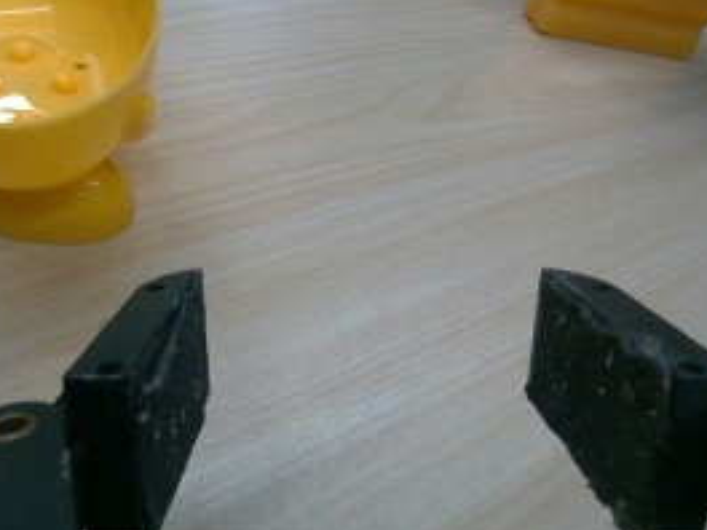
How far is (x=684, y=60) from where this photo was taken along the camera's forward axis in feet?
1.286

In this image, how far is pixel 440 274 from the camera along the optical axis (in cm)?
19.5

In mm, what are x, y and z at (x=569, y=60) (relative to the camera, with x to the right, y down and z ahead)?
(125, -120, 345)

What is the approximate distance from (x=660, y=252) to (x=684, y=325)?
0.037m

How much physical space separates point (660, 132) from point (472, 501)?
0.808ft

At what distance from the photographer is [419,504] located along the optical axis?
0.459 ft

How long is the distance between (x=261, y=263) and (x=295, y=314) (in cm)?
2.1

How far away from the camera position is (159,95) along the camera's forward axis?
0.731ft

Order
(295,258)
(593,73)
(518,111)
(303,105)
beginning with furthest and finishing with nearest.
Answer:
(593,73), (518,111), (303,105), (295,258)

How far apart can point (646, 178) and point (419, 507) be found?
20.3 centimetres

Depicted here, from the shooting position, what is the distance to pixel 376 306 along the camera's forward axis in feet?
0.587

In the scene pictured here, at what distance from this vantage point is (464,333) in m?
0.181

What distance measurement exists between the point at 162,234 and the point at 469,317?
3.91 inches

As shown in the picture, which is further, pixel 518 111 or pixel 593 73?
pixel 593 73

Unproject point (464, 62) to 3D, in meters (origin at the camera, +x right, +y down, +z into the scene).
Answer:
(0.058, -0.106, 0.308)

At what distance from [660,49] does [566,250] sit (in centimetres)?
23.6

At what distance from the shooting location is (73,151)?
130mm

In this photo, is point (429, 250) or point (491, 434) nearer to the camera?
point (491, 434)

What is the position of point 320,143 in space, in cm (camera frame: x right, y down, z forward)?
(-1.3, -4.8, 22.8)

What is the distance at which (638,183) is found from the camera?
267 mm

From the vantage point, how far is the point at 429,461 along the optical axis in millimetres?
148

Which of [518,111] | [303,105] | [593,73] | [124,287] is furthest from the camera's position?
[593,73]

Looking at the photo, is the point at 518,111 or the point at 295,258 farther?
the point at 518,111
